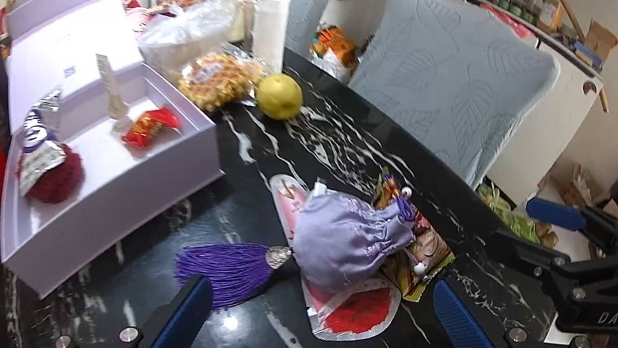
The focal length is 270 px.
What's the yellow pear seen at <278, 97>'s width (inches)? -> 2.1in
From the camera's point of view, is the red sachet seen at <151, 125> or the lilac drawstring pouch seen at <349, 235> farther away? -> the red sachet
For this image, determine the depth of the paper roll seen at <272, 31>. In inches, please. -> 13.5in
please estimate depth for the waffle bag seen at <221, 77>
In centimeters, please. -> 29.3cm
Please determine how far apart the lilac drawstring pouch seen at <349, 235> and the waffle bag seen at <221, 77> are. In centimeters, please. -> 26.2cm
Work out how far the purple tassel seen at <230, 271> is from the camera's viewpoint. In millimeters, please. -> 180mm
